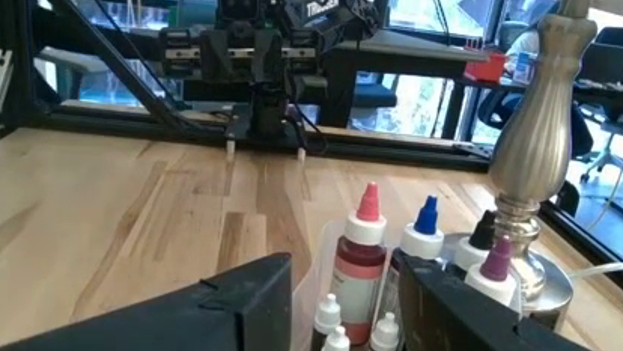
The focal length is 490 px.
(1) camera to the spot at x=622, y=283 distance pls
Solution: Its depth is about 481 mm.
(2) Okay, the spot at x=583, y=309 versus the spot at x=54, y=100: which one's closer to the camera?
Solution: The spot at x=583, y=309, by the look of it.
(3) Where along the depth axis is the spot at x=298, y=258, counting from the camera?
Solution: Estimated at 462 mm.
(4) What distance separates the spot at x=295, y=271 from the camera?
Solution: Around 438 mm.
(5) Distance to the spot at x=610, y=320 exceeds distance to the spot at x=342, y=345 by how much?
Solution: That's about 140 mm.
